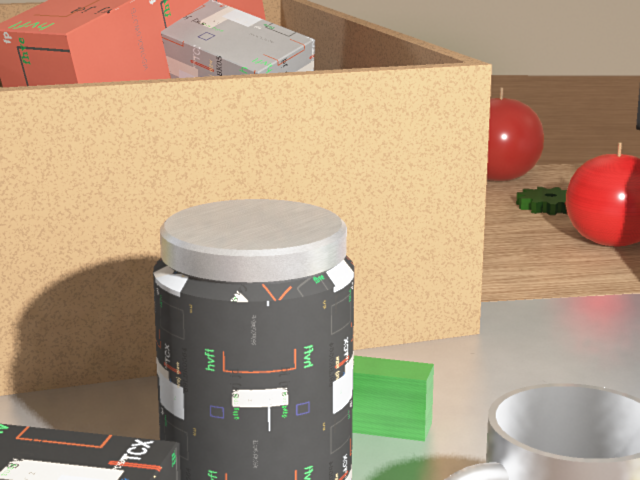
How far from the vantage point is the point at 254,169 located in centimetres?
69.0

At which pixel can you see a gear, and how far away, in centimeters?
(542, 200), 103.1 centimeters

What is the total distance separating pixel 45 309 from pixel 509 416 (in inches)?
11.63

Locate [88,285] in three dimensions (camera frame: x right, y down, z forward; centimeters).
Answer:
(-12.8, 2.5, 67.8)

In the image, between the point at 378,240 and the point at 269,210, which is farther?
the point at 378,240

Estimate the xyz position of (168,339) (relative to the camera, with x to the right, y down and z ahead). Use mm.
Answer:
(-64, 42, 516)

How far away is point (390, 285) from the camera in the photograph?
74.0 centimetres

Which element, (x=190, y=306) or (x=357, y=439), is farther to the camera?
(x=357, y=439)

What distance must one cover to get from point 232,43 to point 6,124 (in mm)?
195

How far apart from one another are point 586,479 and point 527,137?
68.8 cm

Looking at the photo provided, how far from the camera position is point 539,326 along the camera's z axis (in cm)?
78.3

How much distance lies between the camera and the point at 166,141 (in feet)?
2.194

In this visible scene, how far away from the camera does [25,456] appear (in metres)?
0.463

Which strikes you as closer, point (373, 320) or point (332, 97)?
point (332, 97)

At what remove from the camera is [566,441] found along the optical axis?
0.501 m

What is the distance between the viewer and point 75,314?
680 mm

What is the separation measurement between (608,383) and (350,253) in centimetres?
16.6

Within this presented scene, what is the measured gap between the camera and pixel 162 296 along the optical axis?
51.3 cm
